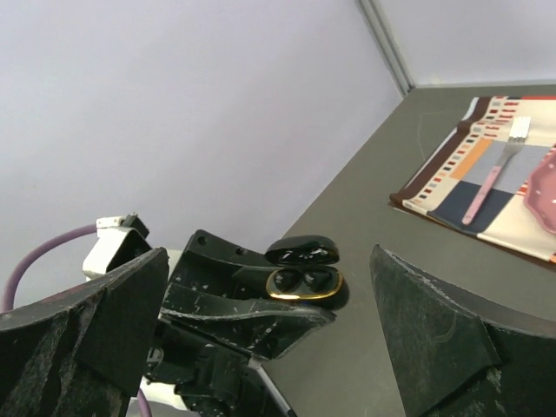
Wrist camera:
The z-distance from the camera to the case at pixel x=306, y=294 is 21.4 cm.
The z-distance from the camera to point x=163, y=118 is 64.4 cm.
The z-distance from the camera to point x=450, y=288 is 9.9 cm.
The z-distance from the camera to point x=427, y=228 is 55.8 cm.
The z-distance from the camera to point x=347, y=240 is 65.1 cm.
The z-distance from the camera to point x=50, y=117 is 56.1 cm.
